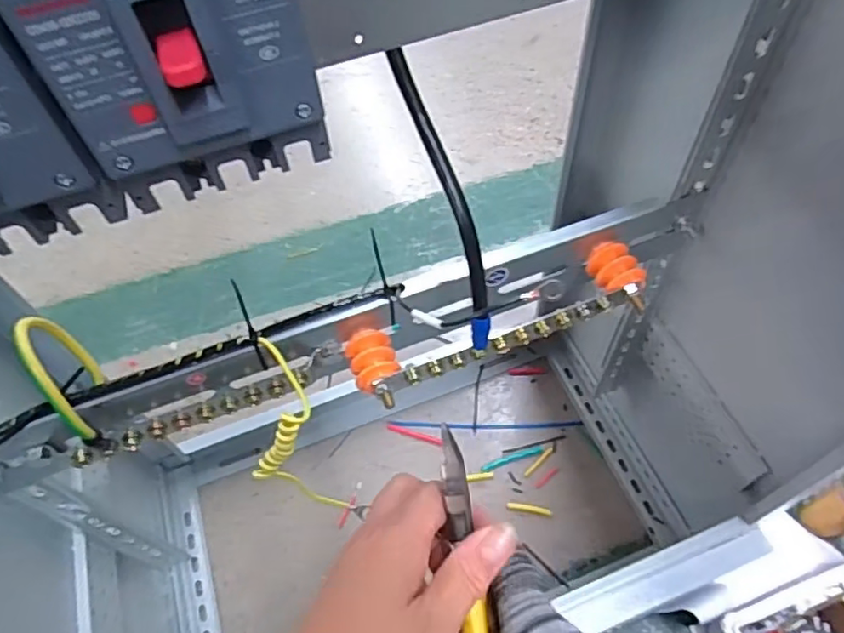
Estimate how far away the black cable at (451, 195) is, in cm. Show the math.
Endpoints: (398, 47), (487, 343)
True size ≈ 19.1 cm
Apparent size = √((487 - 398)² + (343 - 47)²) = 309 px
Focal length ≈ 600 px
Depth = focal length × true size / apparent size = 600 × 19.1 / 309 = 37.1 cm
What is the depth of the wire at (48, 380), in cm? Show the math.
Endpoints: (15, 323), (99, 435)
True size ≈ 8.9 cm
Apparent size = √((99 - 15)² + (435 - 323)²) = 140 px
Depth = focal length × true size / apparent size = 600 × 8.9 / 140 = 38.1 cm
